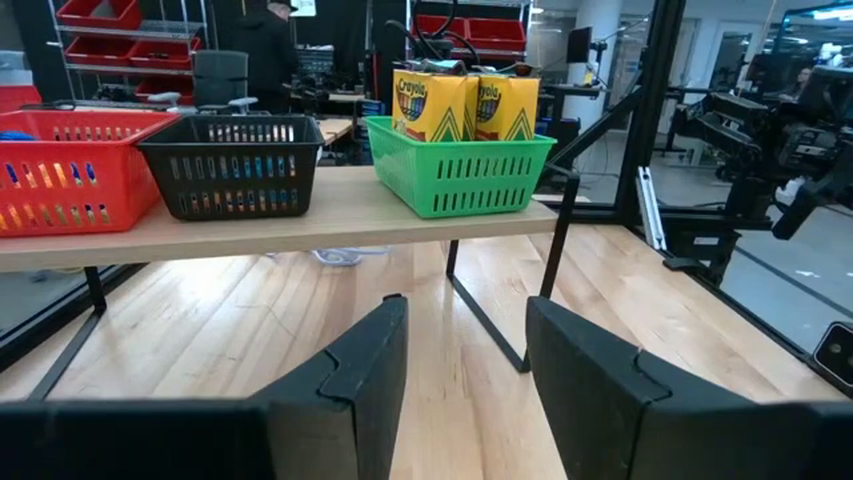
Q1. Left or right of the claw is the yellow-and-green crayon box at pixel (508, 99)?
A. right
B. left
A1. A

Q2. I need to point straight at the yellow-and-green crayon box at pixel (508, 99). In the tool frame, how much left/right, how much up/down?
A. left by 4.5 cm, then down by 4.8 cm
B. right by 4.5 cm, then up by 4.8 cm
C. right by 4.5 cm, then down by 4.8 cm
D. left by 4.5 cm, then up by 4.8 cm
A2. B

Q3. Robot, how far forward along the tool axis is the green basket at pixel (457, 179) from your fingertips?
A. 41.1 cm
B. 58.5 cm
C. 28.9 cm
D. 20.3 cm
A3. D

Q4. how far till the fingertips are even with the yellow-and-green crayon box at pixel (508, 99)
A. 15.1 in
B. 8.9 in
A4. B

